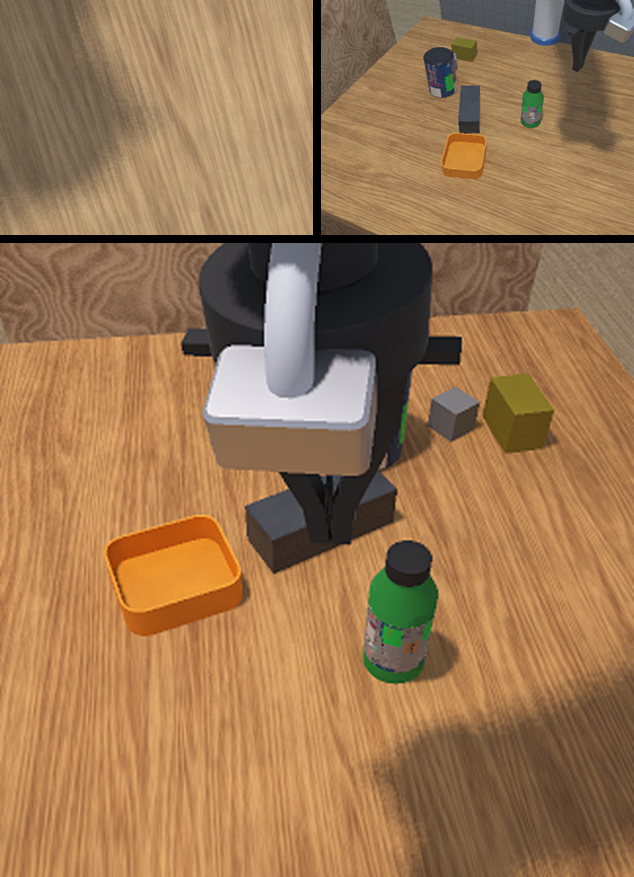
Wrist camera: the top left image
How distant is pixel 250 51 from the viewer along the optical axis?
0.316 metres

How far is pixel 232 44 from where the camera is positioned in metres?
0.316

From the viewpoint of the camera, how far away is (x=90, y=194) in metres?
0.339

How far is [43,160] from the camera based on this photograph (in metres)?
0.339

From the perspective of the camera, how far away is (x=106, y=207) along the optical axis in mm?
339

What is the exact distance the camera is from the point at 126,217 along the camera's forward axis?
1.112ft
